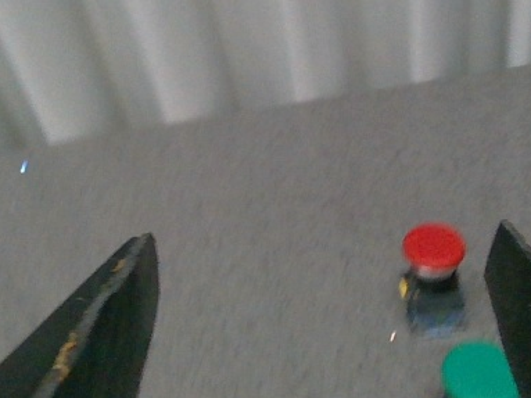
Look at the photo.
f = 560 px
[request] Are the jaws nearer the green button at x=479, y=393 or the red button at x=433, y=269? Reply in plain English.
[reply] Considering the green button at x=479, y=393 and the red button at x=433, y=269, the one nearest the gripper tips turns out to be the green button.
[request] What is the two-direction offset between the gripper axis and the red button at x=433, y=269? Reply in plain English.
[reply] Aligning the claw with the red button at x=433, y=269 in the gripper's frame takes 9.3 cm right and 17.3 cm down.
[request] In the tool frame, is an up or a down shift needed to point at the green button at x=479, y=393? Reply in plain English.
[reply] For pointing at the green button at x=479, y=393, the required vertical shift in the tool frame is down.
